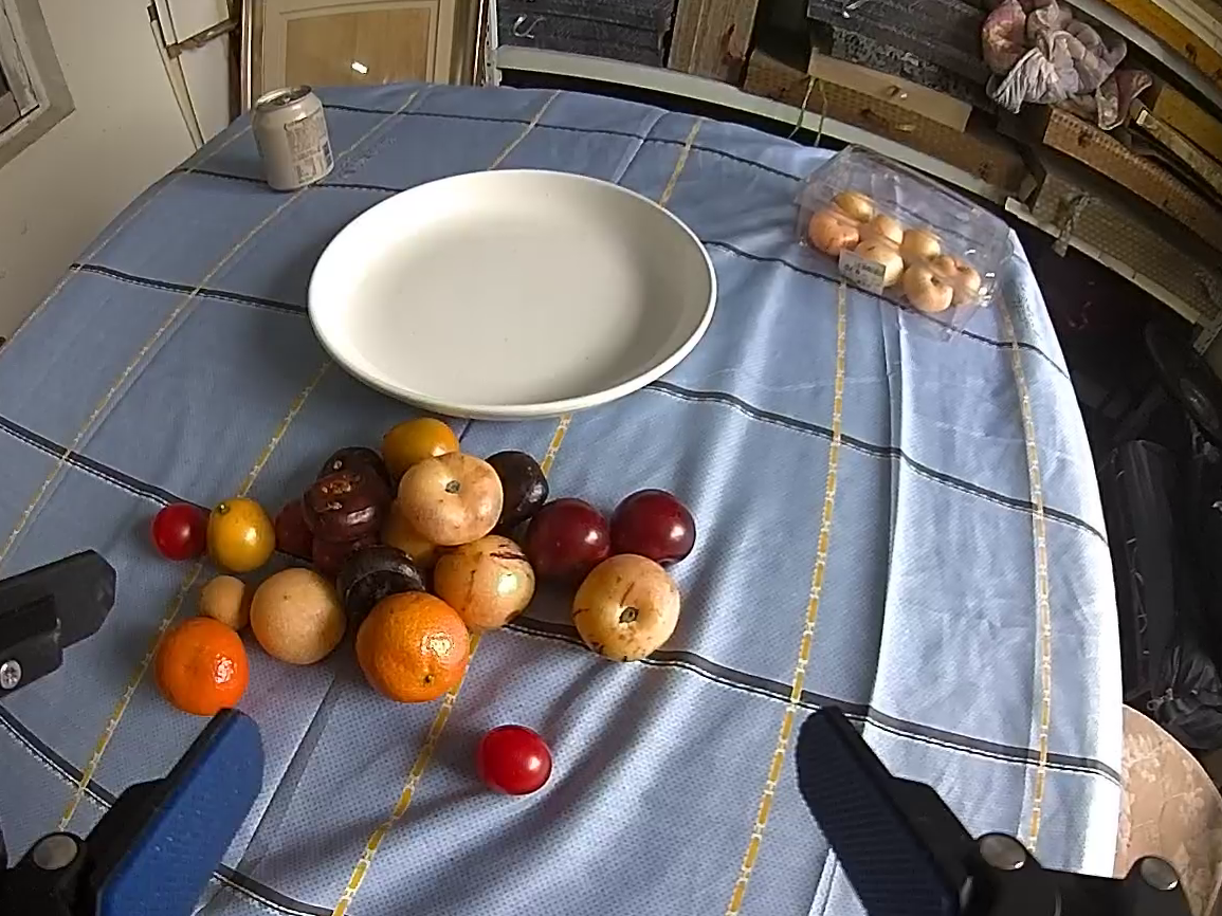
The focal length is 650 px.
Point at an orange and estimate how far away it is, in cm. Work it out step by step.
Pixel: (411, 641)
Opposite edges: (356, 647), (468, 647)
Size in the image = 468 - 356 = 112 px
True size ~ 4.6 cm
Distance from the camera = focal length * true size / size in the image = 650 * 4.6 / 112 = 26.7 cm
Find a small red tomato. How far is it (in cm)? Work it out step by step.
Pixel: (511, 755)
Opposite edges: (476, 753), (551, 766)
Size in the image = sqrt((551 - 476)**2 + (766 - 753)**2) = 76 px
True size ~ 3.1 cm
Distance from the camera = focal length * true size / size in the image = 650 * 3.1 / 76 = 26.5 cm
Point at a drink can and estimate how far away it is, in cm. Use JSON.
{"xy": [293, 140], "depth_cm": 45.8}
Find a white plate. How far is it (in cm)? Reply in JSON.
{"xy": [481, 293], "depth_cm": 41.0}
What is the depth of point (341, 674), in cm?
29.0
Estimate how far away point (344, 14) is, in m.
1.07
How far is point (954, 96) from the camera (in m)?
0.85
